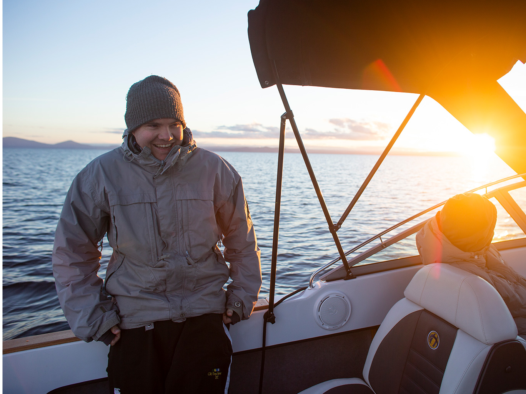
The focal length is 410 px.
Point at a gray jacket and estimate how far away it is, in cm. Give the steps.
Location: (155, 240)
Edges: (53, 271), (248, 213)
Apparent span = √((248 - 53)² + (271 - 213)²) = 203 px
True span ≈ 62.8 cm
Depth = focal length · true span / apparent span = 410 · 62.8 / 203 = 126.8 cm
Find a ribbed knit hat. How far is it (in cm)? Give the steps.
Location: (152, 102)
Edges: (124, 115), (179, 93)
Apparent span = √((179 - 124)² + (115 - 93)²) = 59 px
True span ≈ 18.0 cm
Depth = focal length · true span / apparent span = 410 · 18.0 / 59 = 125.1 cm
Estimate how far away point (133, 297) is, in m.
1.257
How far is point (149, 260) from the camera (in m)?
1.253
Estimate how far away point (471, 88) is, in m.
1.660
